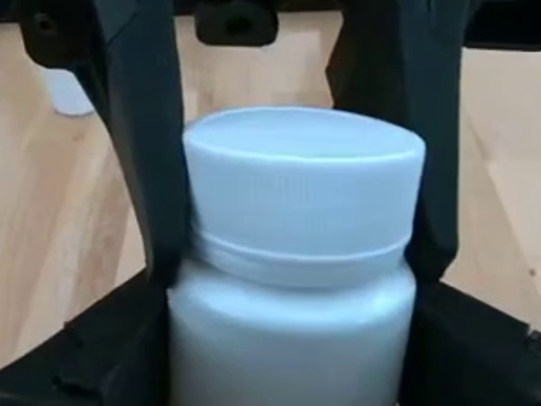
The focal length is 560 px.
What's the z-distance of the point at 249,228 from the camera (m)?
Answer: 0.072m.
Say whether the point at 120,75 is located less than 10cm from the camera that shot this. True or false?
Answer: True.
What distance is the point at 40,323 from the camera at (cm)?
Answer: 29.3cm.
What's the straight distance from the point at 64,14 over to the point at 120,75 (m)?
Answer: 0.047m.
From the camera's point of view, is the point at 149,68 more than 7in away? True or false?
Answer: False.
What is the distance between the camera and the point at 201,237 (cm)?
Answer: 7.6cm.
